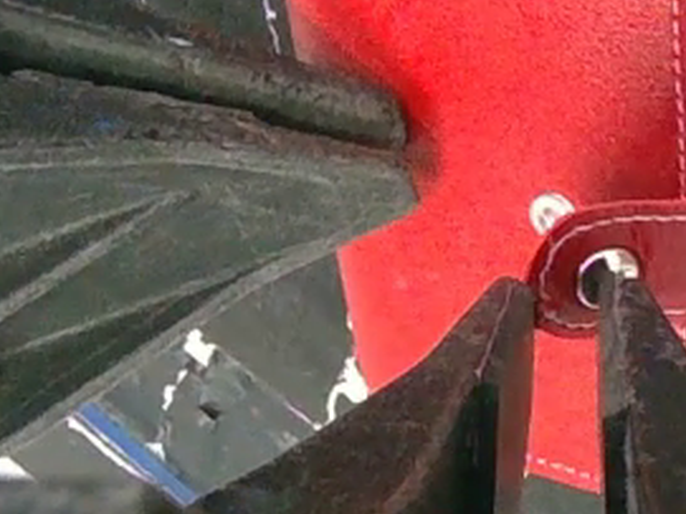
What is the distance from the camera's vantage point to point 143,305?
0.582ft

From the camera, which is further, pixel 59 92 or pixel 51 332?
pixel 51 332

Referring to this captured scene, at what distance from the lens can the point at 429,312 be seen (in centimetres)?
20.0

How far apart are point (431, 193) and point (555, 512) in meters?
0.086

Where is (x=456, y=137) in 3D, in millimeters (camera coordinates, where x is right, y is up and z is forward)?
(18, 19, 175)

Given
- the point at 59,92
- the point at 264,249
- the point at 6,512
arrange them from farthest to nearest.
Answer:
the point at 264,249, the point at 59,92, the point at 6,512

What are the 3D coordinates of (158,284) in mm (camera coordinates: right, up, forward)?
(-26, -4, 175)

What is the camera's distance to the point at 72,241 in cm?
16.1

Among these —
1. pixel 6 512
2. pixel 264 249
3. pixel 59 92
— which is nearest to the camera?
pixel 6 512

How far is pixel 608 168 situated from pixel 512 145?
1.6 centimetres

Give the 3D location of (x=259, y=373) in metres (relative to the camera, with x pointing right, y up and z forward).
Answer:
(-0.018, -0.027, 0.276)

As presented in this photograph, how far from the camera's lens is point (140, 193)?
0.159 meters

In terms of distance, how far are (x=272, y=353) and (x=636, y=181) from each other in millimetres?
130

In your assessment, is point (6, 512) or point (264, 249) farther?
point (264, 249)

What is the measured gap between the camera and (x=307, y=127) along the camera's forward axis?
0.571ft

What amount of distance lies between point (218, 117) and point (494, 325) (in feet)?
0.187

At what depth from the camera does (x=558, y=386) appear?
0.609ft

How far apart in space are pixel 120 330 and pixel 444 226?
52 mm

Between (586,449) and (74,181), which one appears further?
(586,449)

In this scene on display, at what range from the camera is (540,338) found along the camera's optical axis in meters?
0.182

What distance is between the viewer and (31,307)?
0.171m

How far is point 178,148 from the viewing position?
15.2cm
